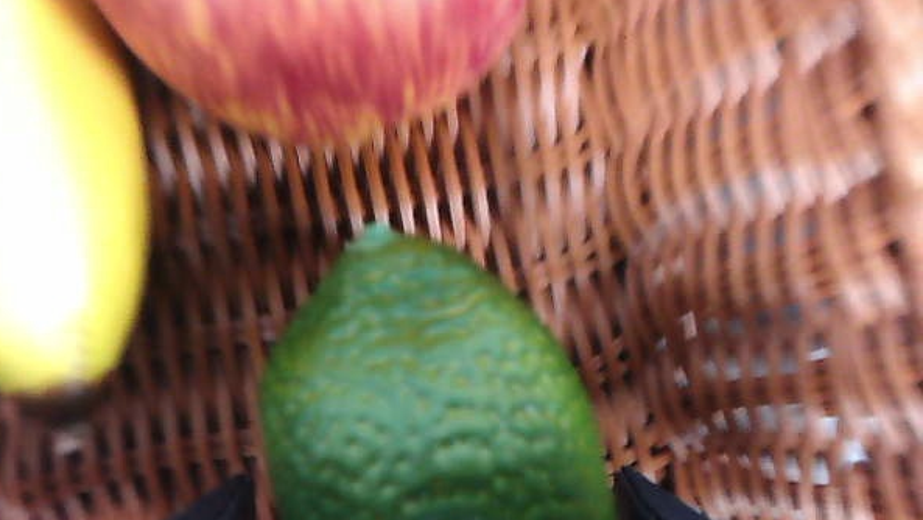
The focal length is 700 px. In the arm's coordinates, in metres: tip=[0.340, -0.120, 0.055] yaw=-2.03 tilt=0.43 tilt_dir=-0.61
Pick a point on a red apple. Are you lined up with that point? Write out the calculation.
Red apple: pixel (307, 27)
Where the gripper would land: (442, 491)
Offset right in the image ≈ -0.018 m
Offset up in the image ≈ 0.064 m
Image right, in the arm's axes = (cos(yaw), sin(yaw)) = (cos(-2.03), sin(-2.03)) = (-0.443, -0.896)
Image up, in the arm's axes = (-sin(yaw), cos(yaw)) = (0.896, -0.443)
Move = offset right * image right + offset up * image up = -0.018 * (-0.443, -0.896) + 0.064 * (0.896, -0.443) = (0.065, -0.012) m
Target = tip + move = (0.340, -0.120) + (0.065, -0.012) = (0.405, -0.132) m
Length of the move = sqrt(0.065^2 + (-0.012)^2) = 0.066 m
Lined up (within 0.02 m)? 0.066 >= 0.02, so no
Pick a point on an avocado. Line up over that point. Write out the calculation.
Avocado: pixel (441, 467)
Where the gripper would land: (442, 491)
Offset right in the image ≈ -0.002 m
Offset up in the image ≈ 0.008 m
Image right, in the arm's axes = (cos(yaw), sin(yaw)) = (cos(-2.03), sin(-2.03)) = (-0.443, -0.896)
Image up, in the arm's axes = (-sin(yaw), cos(yaw)) = (0.896, -0.443)
Move = offset right * image right + offset up * image up = -0.002 * (-0.443, -0.896) + 0.008 * (0.896, -0.443) = (0.008, -0.002) m
Target = tip + move = (0.340, -0.120) + (0.008, -0.002) = (0.348, -0.122) m
Length of the move = sqrt(0.008^2 + (-0.002)^2) = 0.008 m
Lined up to begin with (within 0.02 m)? 0.008 < 0.02, so yes
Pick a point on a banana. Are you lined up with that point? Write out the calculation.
Banana: pixel (28, 182)
Where the gripper would land: (442, 491)
Offset right in the image ≈ -0.060 m
Offset up in the image ≈ 0.049 m
Image right, in the arm's axes = (cos(yaw), sin(yaw)) = (cos(-2.03), sin(-2.03)) = (-0.443, -0.896)
Image up, in the arm's axes = (-sin(yaw), cos(yaw)) = (0.896, -0.443)
Move = offset right * image right + offset up * image up = -0.060 * (-0.443, -0.896) + 0.049 * (0.896, -0.443) = (0.070, 0.032) m
Target = tip + move = (0.340, -0.120) + (0.070, 0.032) = (0.410, -0.088) m
Length of the move = sqrt(0.070^2 + 0.032^2) = 0.077 m
Lined up (within 0.02 m)? 0.077 >= 0.02, so no
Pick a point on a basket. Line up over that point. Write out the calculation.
Basket: pixel (736, 260)
Where the gripper would land: (442, 491)
Offset right in the image ≈ 0.054 m
Offset up in the image ≈ 0.040 m
Image right, in the arm's axes = (cos(yaw), sin(yaw)) = (cos(-2.03), sin(-2.03)) = (-0.443, -0.896)
Image up, in the arm's axes = (-sin(yaw), cos(yaw)) = (0.896, -0.443)
Move = offset right * image right + offset up * image up = 0.054 * (-0.443, -0.896) + 0.040 * (0.896, -0.443) = (0.012, -0.066) m
Target = tip + move = (0.340, -0.120) + (0.012, -0.066) = (0.352, -0.186) m
Length of the move = sqrt(0.012^2 + (-0.066)^2) = 0.067 m
Lined up to begin with (within 0.02 m)? 0.067 >= 0.02, so no
